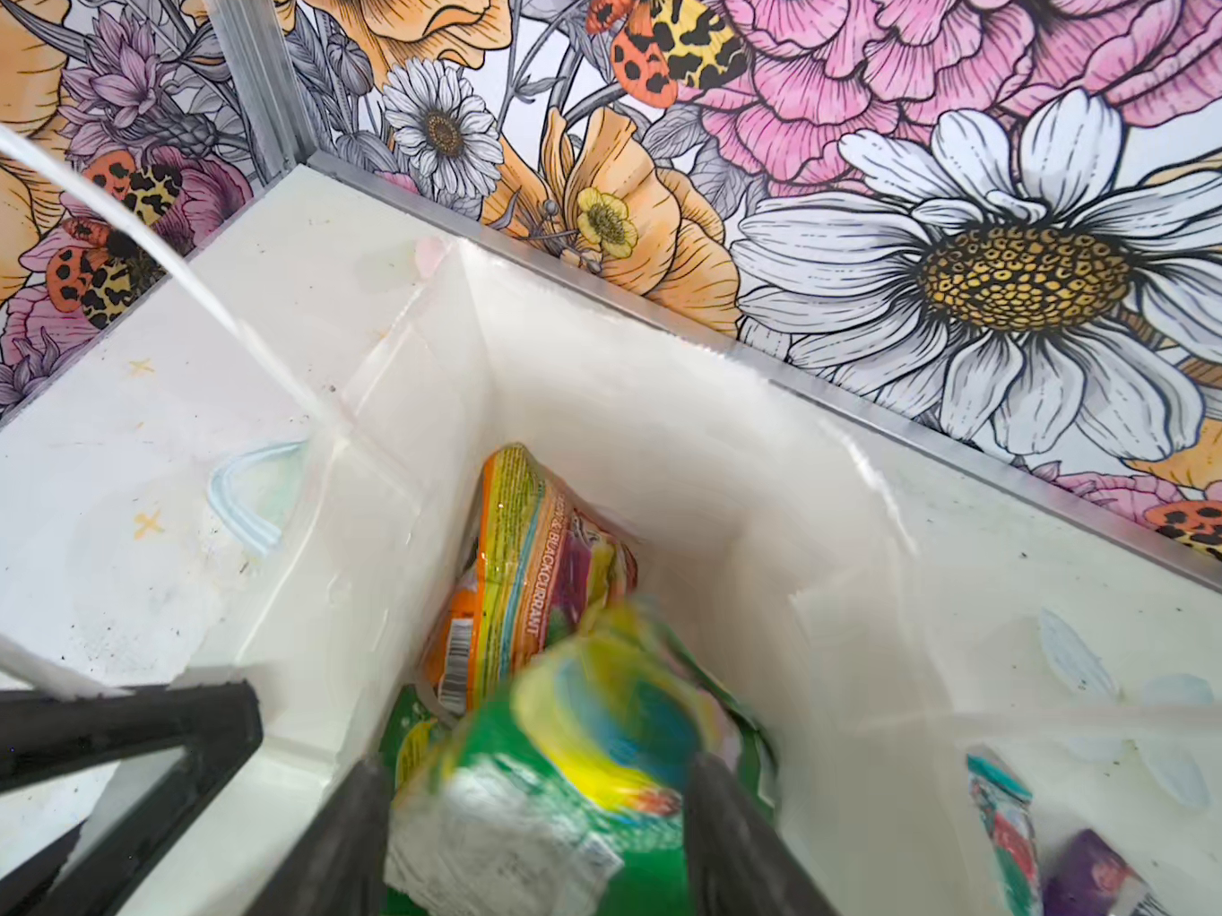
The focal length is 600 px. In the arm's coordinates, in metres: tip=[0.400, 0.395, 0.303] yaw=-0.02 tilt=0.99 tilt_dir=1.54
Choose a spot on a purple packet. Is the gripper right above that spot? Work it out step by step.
Purple packet: pixel (1105, 913)
Spot straight below the gripper: (525, 815)
Gap right in the image ~ 0.281 m
Gap up in the image ~ -0.041 m
Image right, in the arm's axes = (cos(yaw), sin(yaw)) = (cos(-0.02), sin(-0.02)) = (1.000, -0.020)
Image up, in the arm's axes = (-sin(yaw), cos(yaw)) = (0.020, 1.000)
Move = gap right * image right + gap up * image up = 0.281 * (1.000, -0.020) + (-0.041) * (0.020, 1.000) = (0.280, -0.047) m
Goal = tip + move = (0.400, 0.395) + (0.280, -0.047) = (0.680, 0.348) m
Distance to move = sqrt(0.280**2 + (-0.047)**2) = 0.284 m
Lined up (within 0.02 m)? 0.284 >= 0.02, so no
